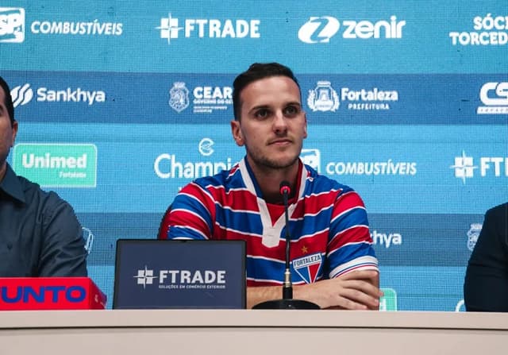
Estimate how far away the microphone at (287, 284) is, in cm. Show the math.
Opposite edges: (286, 182), (285, 309)
Physical size across the line of sight ≈ 27.8 cm
Size in pixels = √((286 - 285)² + (309 - 182)²) = 127 px
Focal length ≈ 1570 px
Distance from the camera = focal length × physical size / size in pixels = 1570 × 27.8 / 127 = 343.7 cm
